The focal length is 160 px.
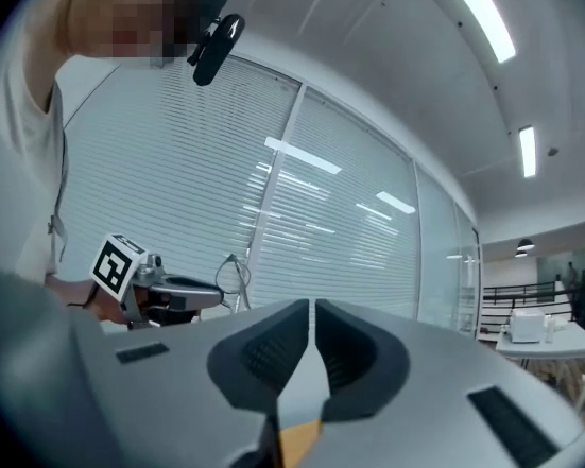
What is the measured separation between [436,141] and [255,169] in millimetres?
2699

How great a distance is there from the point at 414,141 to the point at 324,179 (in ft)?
4.438

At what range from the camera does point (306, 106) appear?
2.437 feet

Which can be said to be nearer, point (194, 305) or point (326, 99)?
point (194, 305)

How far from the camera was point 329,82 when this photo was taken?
83.7cm

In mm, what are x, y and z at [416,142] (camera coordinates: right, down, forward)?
(1275, -938, 1213)

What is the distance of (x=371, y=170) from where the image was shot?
33.94 inches

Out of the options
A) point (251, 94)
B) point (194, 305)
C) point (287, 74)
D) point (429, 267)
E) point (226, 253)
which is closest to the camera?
point (194, 305)

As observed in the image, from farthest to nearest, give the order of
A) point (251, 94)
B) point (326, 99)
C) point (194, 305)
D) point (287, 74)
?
point (326, 99) > point (287, 74) > point (251, 94) > point (194, 305)

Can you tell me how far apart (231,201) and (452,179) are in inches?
110.66

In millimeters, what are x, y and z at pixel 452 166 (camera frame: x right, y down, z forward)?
(2642, -1092, 1751)

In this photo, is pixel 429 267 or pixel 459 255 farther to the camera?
pixel 459 255

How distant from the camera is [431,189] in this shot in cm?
117.3

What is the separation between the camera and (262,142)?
2.035 feet

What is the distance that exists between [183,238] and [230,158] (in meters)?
0.337

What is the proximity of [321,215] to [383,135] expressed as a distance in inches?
35.25

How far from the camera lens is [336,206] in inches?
28.53

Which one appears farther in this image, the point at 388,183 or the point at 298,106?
the point at 388,183

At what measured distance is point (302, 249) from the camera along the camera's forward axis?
63.6 centimetres

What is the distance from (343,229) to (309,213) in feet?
0.618

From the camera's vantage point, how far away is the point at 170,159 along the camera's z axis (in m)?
0.486

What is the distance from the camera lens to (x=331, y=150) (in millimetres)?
766

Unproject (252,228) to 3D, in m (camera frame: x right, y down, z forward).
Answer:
(-0.145, -0.018, 0.572)
